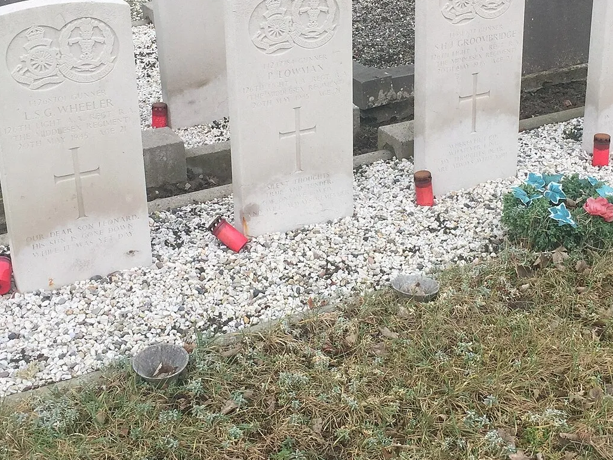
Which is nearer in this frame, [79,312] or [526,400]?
[526,400]

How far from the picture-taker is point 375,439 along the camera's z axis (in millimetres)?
3391

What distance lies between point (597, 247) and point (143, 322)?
83.0 inches

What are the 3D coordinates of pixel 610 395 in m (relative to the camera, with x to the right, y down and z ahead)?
(1.13, 0.61, 3.58)

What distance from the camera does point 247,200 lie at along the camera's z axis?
490 centimetres

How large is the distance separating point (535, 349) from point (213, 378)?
1.26 metres

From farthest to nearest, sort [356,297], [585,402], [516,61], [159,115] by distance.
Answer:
[159,115]
[516,61]
[356,297]
[585,402]

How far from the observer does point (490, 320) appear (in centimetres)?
407

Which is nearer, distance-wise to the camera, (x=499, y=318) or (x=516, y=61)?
(x=499, y=318)

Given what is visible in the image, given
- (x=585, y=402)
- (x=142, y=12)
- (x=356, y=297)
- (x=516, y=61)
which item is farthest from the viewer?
(x=142, y=12)

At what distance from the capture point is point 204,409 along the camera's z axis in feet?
11.7

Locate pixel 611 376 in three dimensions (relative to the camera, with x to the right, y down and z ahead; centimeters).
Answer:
(117, 56, 370)

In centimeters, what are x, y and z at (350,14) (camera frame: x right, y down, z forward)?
(21, -104, 465)

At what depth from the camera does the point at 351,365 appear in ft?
12.5

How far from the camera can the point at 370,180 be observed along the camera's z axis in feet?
17.9

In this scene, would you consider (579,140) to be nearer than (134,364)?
No

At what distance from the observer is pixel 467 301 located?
4.19m

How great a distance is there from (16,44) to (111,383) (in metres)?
1.46

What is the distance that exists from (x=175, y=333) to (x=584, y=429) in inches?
68.6

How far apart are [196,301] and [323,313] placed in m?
0.61

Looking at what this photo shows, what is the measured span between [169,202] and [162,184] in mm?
325

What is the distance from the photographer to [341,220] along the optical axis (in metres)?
5.11

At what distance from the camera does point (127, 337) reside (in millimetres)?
4173
